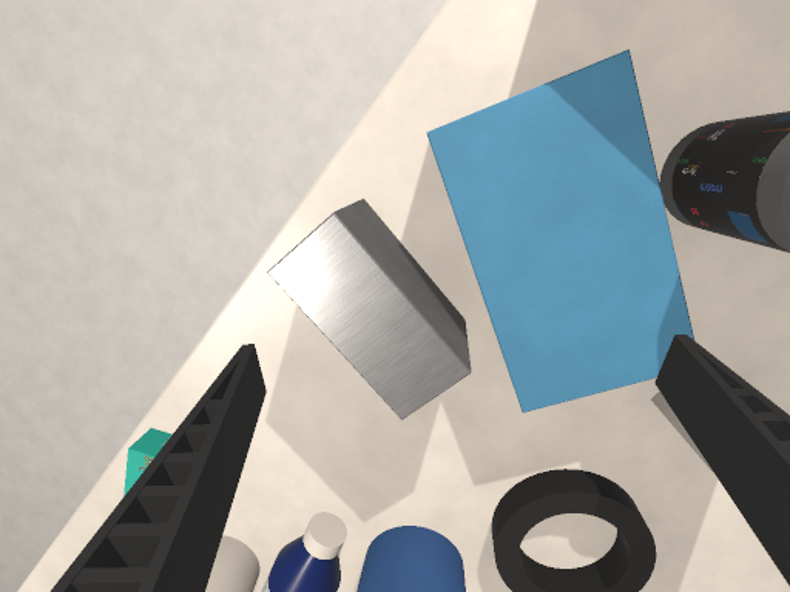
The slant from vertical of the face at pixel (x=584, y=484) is 1 deg.
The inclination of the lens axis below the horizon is 72 deg.
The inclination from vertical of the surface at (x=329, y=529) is 0 deg.
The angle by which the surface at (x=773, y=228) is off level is 90 deg.
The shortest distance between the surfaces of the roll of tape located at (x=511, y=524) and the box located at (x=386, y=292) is 127 mm.
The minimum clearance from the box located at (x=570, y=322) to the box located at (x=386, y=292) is 17 mm.
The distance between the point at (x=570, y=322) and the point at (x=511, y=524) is 168 mm.
